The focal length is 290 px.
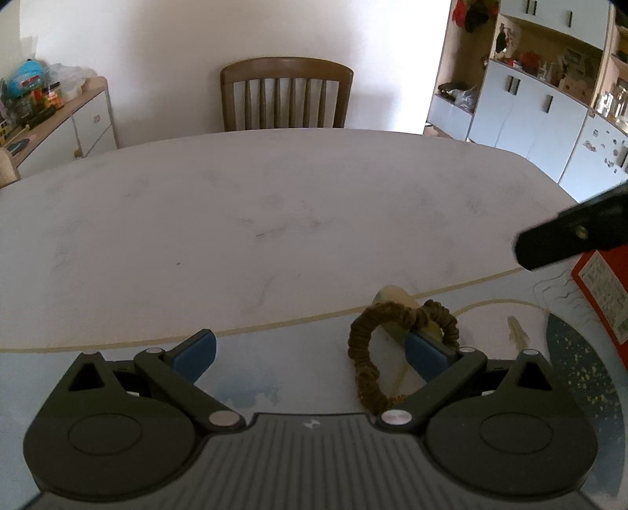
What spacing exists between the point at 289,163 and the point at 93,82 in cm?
88.9

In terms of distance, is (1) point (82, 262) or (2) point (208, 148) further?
(2) point (208, 148)

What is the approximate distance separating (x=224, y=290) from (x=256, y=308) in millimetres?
26

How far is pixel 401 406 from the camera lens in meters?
0.064

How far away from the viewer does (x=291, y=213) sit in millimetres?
251

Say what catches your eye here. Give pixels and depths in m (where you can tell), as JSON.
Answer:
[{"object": "red box", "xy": [600, 290]}, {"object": "cream tube", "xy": [393, 292], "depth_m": 0.170}, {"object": "chair", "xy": [286, 67], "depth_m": 0.832}, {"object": "tabletop", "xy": [274, 219], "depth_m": 0.243}, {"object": "brown hair tie", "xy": [366, 354]}]

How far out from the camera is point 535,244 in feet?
0.392

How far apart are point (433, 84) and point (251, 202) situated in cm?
119.8

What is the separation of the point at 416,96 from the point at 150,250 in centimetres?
124.1

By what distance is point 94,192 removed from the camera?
0.259 meters

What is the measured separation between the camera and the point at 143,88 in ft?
2.452

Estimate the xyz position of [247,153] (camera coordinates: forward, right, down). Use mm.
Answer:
(325, -74, -126)

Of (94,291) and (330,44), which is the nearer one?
(94,291)

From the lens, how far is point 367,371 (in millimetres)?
144

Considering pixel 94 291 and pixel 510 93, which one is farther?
pixel 510 93

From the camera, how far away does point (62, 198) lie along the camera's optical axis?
25.0cm

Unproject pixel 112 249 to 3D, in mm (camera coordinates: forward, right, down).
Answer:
(205, -165, -10)

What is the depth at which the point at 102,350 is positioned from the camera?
14.5 cm
